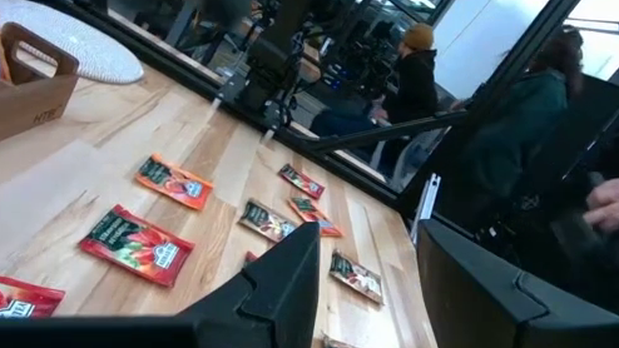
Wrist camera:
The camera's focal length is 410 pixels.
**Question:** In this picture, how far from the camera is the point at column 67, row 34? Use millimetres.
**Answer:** 597 millimetres

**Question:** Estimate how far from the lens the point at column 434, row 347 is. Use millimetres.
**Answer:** 468 millimetres

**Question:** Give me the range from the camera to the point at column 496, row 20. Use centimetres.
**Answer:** 345.4 centimetres

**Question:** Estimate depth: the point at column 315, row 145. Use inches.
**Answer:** 30.7 inches

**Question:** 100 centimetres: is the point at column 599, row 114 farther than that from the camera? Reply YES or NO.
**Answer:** YES

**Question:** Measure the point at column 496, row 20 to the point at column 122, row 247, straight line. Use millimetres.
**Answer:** 3872 millimetres

